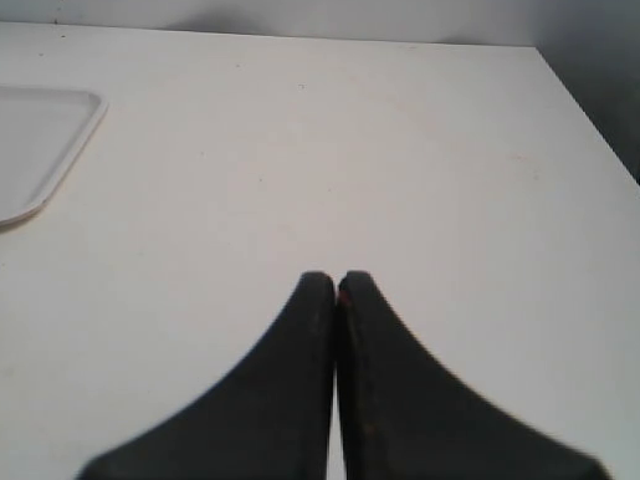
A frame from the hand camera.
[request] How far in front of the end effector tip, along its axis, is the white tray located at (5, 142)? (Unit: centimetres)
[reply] 36.1 cm
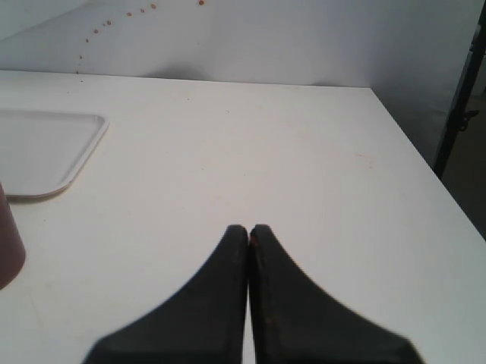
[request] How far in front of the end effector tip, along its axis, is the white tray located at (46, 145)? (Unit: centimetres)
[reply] 36.1 cm
